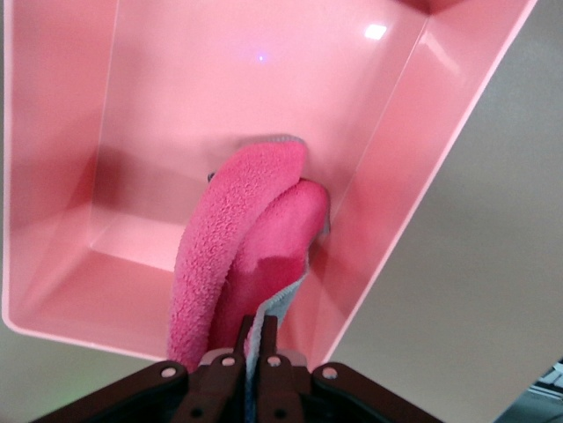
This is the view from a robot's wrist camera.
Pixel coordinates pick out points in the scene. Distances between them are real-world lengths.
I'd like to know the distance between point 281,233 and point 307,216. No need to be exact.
Roughly 41mm.
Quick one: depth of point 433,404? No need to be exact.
458mm from the camera.
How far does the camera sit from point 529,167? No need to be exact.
Point 529,167 sits about 313mm away.
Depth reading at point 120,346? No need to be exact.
Looks like 259mm.
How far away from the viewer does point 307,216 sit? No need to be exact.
265mm from the camera.
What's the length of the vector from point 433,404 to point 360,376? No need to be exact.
Roughly 443mm in a straight line.
